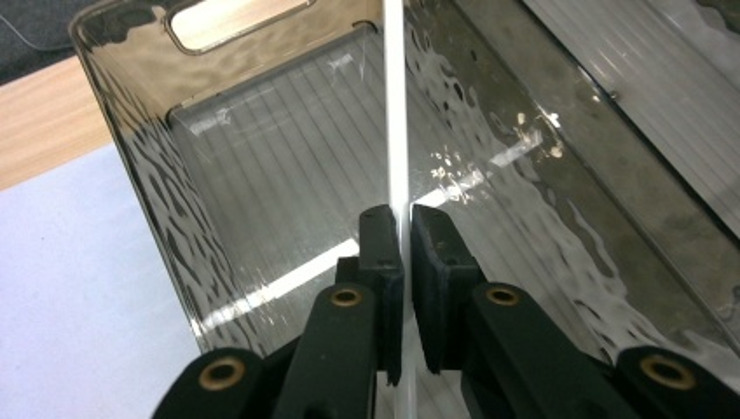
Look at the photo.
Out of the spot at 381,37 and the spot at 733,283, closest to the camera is the spot at 733,283.
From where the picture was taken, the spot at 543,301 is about 0.201 m away.
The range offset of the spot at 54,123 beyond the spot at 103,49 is 0.058 m.
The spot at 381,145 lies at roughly 0.228 m from the camera.
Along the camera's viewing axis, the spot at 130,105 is 0.183 m out.
